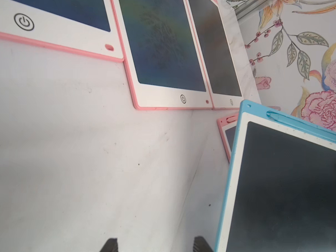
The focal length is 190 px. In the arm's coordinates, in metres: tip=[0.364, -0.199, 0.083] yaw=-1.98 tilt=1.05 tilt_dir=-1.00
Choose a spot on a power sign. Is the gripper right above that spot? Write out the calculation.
Power sign: at (24, 22)
Where the gripper would land: (89, 235)
Gap right in the picture ≈ -0.074 m
Gap up in the picture ≈ 0.145 m
Picture right, in the arm's axes = (cos(yaw), sin(yaw)) = (cos(-1.98), sin(-1.98)) = (-0.398, -0.917)
Picture up, in the arm's axes = (-sin(yaw), cos(yaw)) = (0.917, -0.398)
Move = gap right · picture right + gap up · picture up = -0.074 · (-0.398, -0.917) + 0.145 · (0.917, -0.398) = (0.162, 0.010) m
Target = tip + move = (0.364, -0.199) + (0.162, 0.010) = (0.526, -0.189) m
Length of the move = √(0.162² + 0.010²) = 0.162 m
Lined up (within 0.02 m)? 0.162 ≥ 0.02, so no
